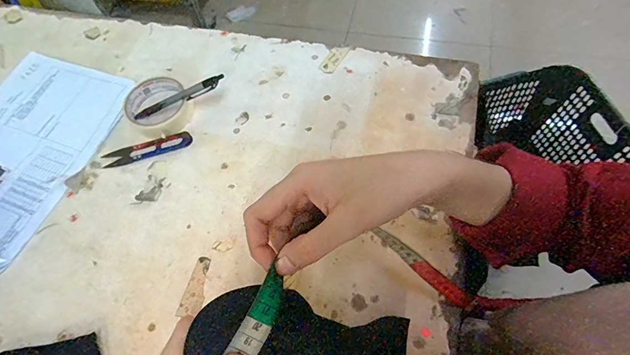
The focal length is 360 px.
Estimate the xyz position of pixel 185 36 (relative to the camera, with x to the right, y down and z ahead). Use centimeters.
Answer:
(-20.2, -21.9, 56.8)

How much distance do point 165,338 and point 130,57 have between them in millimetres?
413

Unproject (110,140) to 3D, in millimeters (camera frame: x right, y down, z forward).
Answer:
(-274, -50, 488)

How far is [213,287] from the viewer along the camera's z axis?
39.1 centimetres

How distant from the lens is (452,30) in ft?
5.358

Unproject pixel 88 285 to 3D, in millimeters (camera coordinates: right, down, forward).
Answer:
(-250, 119, 403)

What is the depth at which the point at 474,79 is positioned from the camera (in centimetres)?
48.7

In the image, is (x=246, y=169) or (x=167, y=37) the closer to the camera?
(x=246, y=169)

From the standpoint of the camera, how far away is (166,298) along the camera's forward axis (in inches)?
15.37

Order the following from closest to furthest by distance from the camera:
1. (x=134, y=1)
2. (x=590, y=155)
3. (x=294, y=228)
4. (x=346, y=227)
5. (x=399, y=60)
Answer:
(x=346, y=227) → (x=294, y=228) → (x=399, y=60) → (x=590, y=155) → (x=134, y=1)

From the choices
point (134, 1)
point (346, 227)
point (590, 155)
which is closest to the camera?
point (346, 227)

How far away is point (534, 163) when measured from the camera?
32.6 centimetres

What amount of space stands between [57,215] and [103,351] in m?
0.178

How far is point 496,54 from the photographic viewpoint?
1674 millimetres

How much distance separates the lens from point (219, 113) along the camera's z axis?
493 millimetres

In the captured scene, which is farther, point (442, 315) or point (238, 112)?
point (238, 112)

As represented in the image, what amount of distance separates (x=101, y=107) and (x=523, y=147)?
1.160m

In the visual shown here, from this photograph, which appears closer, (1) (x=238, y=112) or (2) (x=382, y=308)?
(2) (x=382, y=308)

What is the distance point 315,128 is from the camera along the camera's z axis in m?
0.474

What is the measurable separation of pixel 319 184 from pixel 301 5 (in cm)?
200.2

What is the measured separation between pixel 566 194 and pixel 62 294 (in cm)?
51.4

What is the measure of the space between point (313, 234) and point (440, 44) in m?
1.759

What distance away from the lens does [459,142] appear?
44.7 cm
